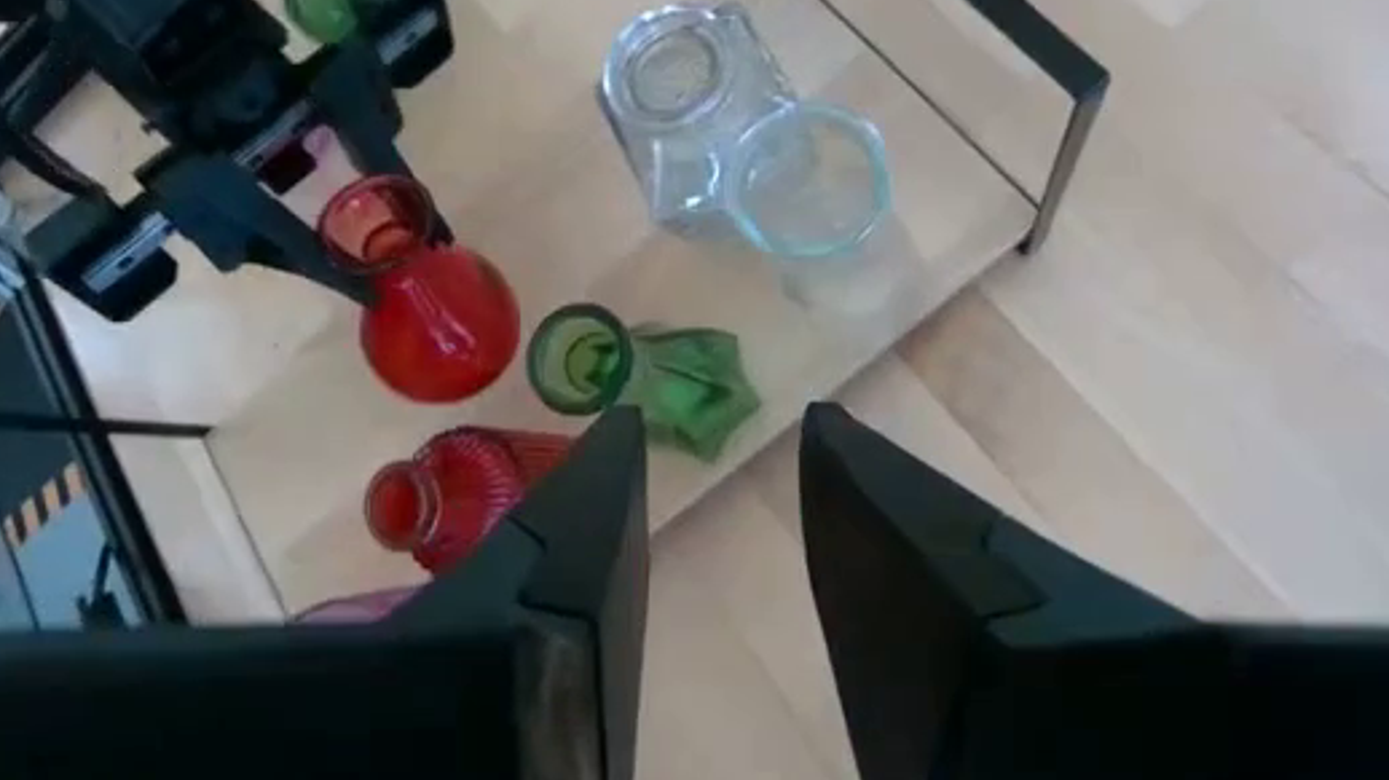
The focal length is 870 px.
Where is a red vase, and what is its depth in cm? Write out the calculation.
Position in the image: (441, 325)
Edge pixels: (384, 174), (466, 398)
Size in the image = sqrt((466 - 384)^2 + (398 - 174)^2) = 239 px
Actual size: about 8.6 cm
Depth = focal length * actual size / size in the image = 870 * 8.6 / 239 = 31.3 cm
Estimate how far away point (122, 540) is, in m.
0.540
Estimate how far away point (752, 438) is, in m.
0.378
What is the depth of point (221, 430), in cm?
48.3
